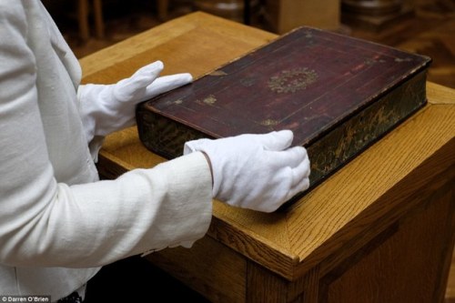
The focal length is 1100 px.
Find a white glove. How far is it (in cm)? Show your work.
Position in the image: (255, 168)
Opposite edges: (184, 153), (308, 176)
Apparent size = sqrt((308 - 184)^2 + (176 - 153)^2) = 126 px
True size: about 16.1 cm
Depth = focal length * true size / apparent size = 1100 * 16.1 / 126 = 140.6 cm
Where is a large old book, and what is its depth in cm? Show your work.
Position in the image: (295, 98)
Opposite edges: (136, 117), (423, 82)
Apparent size = sqrt((423 - 136)^2 + (117 - 82)^2) = 289 px
True size: about 42.6 cm
Depth = focal length * true size / apparent size = 1100 * 42.6 / 289 = 162.1 cm
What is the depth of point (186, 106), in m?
1.603
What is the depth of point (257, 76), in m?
1.685
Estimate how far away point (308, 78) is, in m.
1.672
